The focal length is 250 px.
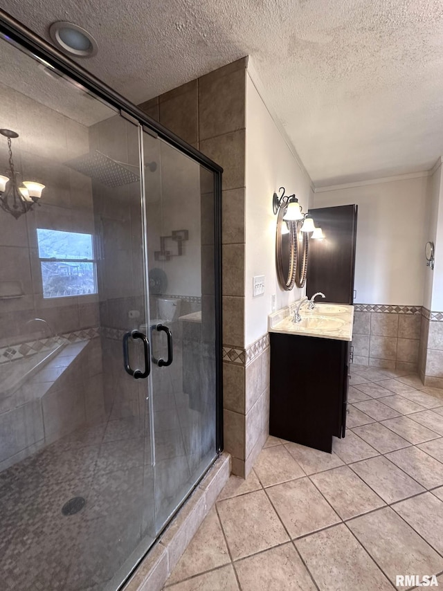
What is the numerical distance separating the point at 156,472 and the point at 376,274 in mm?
3296

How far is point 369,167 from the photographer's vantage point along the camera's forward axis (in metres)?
2.82

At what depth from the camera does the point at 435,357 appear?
2.77 m

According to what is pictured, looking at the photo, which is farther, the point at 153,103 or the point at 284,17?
the point at 153,103

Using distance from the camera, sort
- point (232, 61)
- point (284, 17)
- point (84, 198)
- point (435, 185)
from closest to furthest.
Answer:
point (284, 17) → point (232, 61) → point (84, 198) → point (435, 185)

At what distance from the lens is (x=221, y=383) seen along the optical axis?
5.18ft

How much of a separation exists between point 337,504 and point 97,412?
1552 millimetres

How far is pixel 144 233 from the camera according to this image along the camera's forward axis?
50.3 inches

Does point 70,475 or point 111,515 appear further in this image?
point 70,475

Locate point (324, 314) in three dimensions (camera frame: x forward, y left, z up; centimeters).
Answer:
(268, -109, -20)

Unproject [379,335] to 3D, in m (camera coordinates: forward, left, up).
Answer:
(3.32, -2.07, -0.52)

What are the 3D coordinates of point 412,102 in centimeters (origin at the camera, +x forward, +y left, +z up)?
(171, -129, 130)

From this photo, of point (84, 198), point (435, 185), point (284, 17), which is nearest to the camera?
point (284, 17)

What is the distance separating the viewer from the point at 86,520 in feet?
4.07

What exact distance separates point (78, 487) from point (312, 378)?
5.17ft

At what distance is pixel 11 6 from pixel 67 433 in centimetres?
225

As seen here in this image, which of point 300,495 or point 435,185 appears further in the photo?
point 435,185

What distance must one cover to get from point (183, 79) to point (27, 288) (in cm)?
158

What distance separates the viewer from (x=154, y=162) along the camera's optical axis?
48.6 inches

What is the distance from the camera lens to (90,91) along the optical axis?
87 cm

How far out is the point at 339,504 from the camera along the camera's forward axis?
1.41m

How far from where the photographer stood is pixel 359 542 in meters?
1.21

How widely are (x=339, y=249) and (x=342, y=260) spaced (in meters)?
0.13
